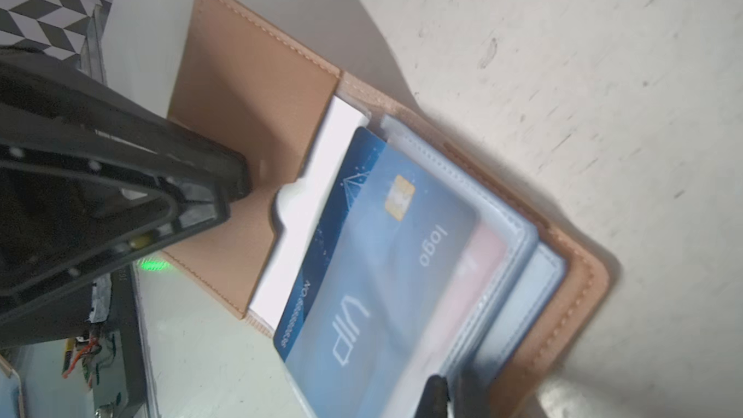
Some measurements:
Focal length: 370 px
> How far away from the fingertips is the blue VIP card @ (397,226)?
It's 4.1 centimeters.
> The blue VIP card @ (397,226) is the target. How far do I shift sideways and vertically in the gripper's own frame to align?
The gripper should go 0.6 centimeters to the left and 3.0 centimeters up.
